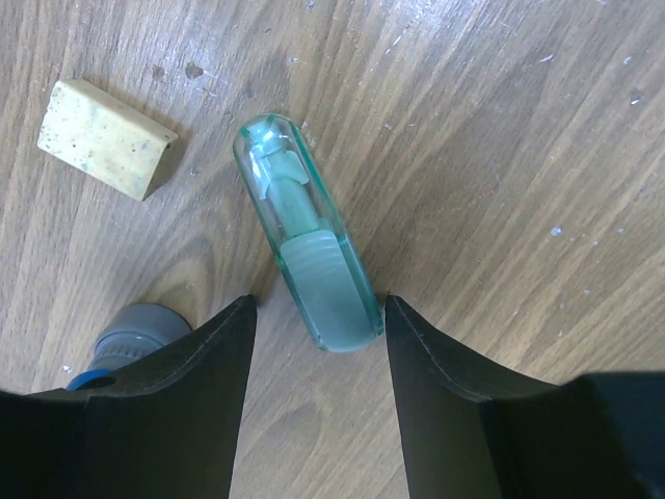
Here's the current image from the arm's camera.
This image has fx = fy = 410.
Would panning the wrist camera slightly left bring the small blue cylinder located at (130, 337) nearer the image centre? yes
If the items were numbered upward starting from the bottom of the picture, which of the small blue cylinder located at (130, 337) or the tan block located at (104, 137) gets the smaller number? the small blue cylinder
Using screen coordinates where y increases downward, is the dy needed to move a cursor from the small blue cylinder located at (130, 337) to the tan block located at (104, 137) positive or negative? negative
